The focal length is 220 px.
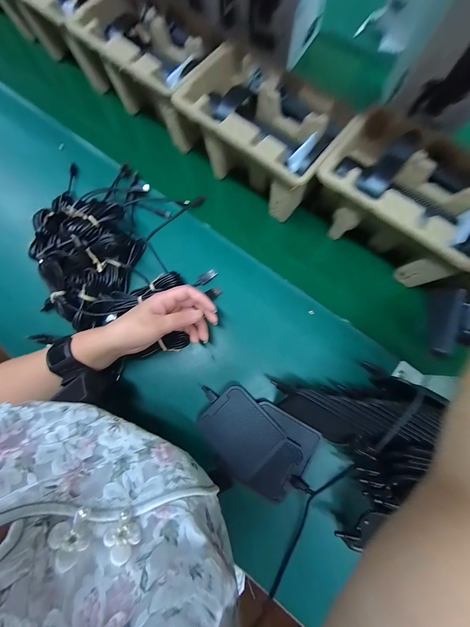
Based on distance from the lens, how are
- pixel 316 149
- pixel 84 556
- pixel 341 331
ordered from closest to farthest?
pixel 84 556
pixel 316 149
pixel 341 331

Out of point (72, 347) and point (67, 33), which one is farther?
point (67, 33)

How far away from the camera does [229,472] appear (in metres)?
0.29

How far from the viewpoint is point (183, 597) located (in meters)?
0.11

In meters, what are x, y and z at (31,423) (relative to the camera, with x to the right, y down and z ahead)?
(-0.178, 0.096, 0.196)

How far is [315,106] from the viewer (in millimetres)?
324

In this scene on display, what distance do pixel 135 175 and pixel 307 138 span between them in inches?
11.35

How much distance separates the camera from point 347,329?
0.34 meters

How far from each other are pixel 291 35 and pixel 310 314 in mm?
493

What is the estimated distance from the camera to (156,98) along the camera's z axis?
1.102 ft

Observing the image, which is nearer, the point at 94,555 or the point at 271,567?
the point at 94,555

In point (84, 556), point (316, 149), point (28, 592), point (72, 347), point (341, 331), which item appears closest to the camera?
point (28, 592)

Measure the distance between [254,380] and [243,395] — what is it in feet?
0.11

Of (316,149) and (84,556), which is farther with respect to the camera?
(316,149)

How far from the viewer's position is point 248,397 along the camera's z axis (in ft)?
0.99

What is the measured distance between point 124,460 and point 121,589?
0.08 metres

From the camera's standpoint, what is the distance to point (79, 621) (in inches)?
4.53

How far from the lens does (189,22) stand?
367mm

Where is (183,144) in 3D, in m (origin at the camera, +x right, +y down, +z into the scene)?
(-0.094, -0.312, 0.413)

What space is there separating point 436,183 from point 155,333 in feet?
1.39

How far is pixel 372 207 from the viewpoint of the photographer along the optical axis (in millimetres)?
278

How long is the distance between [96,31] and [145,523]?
63.9 cm

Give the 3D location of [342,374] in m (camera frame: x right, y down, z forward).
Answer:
(0.159, 0.089, 0.331)
